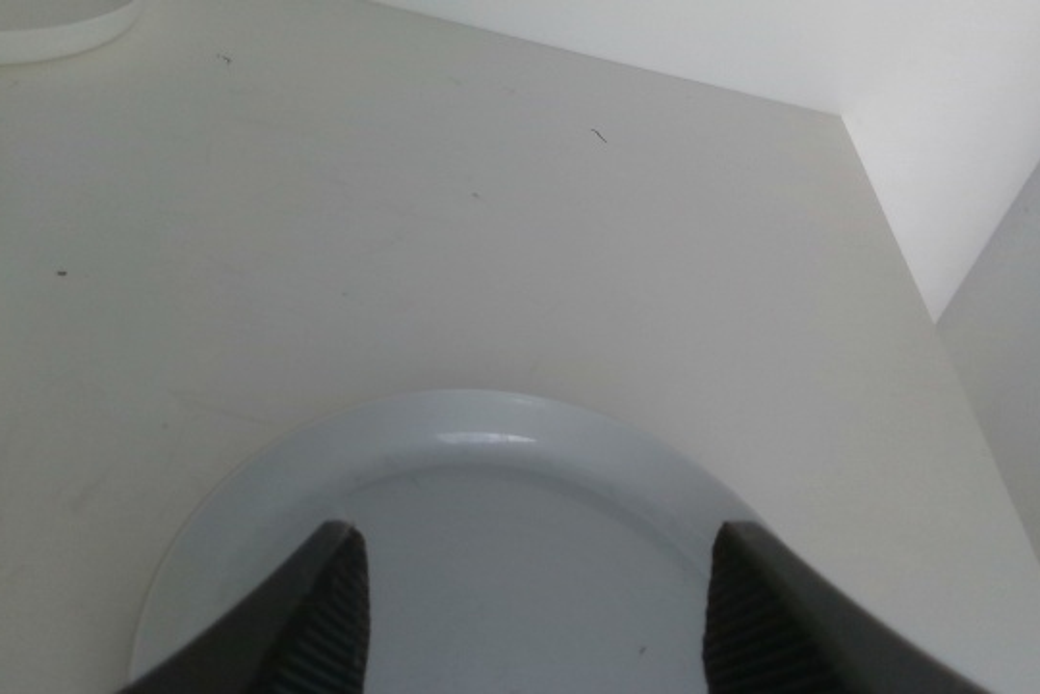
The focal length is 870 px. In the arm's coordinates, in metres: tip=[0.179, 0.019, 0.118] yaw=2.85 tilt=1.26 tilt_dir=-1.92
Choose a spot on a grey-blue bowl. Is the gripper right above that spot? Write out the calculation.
Grey-blue bowl: pixel (459, 540)
Where the gripper would land: below the picture
Error right in the picture: about 0.002 m
Error up in the picture: about 0.097 m
Picture right, in the arm's axes = (cos(yaw), sin(yaw)) = (cos(2.85), sin(2.85)) = (-0.958, 0.287)
Picture up, in the arm's axes = (-sin(yaw), cos(yaw)) = (-0.287, -0.958)
Move = error right * picture right + error up * picture up = 0.002 * (-0.958, 0.287) + 0.097 * (-0.287, -0.958) = (-0.030, -0.092) m
New position = tip + move = (0.179, 0.019) + (-0.030, -0.092) = (0.149, -0.073) m
Length of the move = sqrt((-0.030)^2 + (-0.092)^2) = 0.097 m
Lined up (within 0.02 m)? 0.097 >= 0.02, so no
